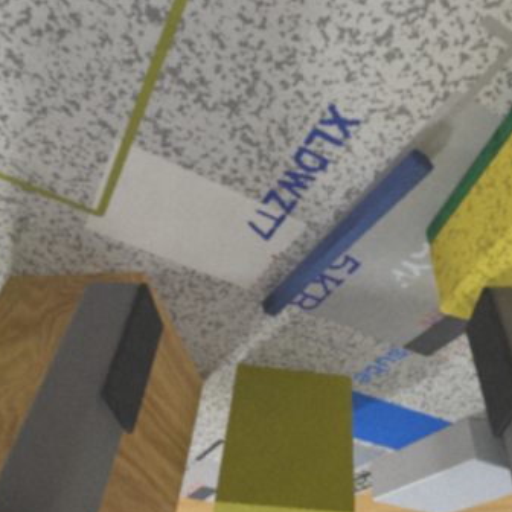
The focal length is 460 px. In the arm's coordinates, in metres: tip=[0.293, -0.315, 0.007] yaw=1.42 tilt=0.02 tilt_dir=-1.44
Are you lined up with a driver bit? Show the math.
Driver bit: at (351, 229)
Where the gripper would land: (318, 217)
Offset right in the image ≈ 0.010 m
Offset up in the image ≈ 0.002 m
Image right, in the arm's axes = (cos(yaw), sin(yaw)) = (cos(1.42), sin(1.42)) = (0.150, 0.989)
Image up, in the arm's axes = (-sin(yaw), cos(yaw)) = (-0.989, 0.150)
Move = offset right × image right + offset up × image up = 0.010 × (0.150, 0.989) + 0.002 × (-0.989, 0.150) = (0.000, 0.010) m
Goal = tip + move = (0.293, -0.315) + (0.000, 0.010) = (0.293, -0.305) m
Length of the move = √(0.000² + 0.010²) = 0.010 m
Lined up (within 0.02 m)? 0.010 < 0.02, so yes
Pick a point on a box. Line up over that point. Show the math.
Box: at (444, 471)
Where the gripper would land: (318, 217)
Offset right in the image ≈ 0.065 m
Offset up in the image ≈ -0.153 m
Image right, in the arm's axes = (cos(yaw), sin(yaw)) = (cos(1.42), sin(1.42)) = (0.150, 0.989)
Image up, in the arm's axes = (-sin(yaw), cos(yaw)) = (-0.989, 0.150)
Move = offset right × image right + offset up × image up = 0.065 × (0.150, 0.989) + (-0.153) × (-0.989, 0.150) = (0.161, 0.041) m
Goal = tip + move = (0.293, -0.315) + (0.161, 0.041) = (0.454, -0.274) m
Length of the move = √(0.161² + 0.041²) = 0.166 m
Already lined up (within 0.02 m)? 0.166 ≥ 0.02, so no
